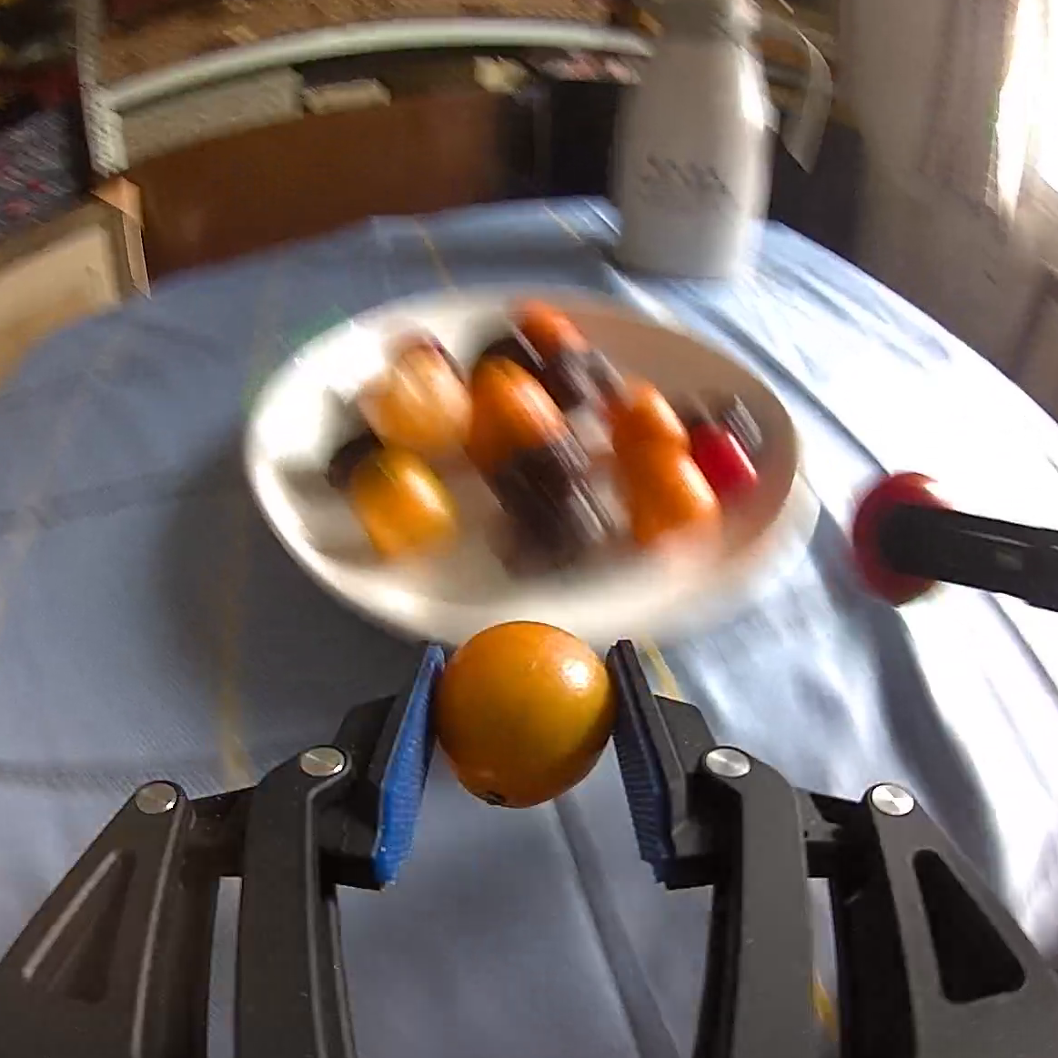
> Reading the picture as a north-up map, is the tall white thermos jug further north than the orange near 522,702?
yes
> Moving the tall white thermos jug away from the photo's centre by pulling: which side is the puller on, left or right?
right
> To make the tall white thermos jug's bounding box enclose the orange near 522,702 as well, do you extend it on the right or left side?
left
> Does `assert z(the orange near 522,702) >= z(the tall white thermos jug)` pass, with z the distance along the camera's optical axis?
no
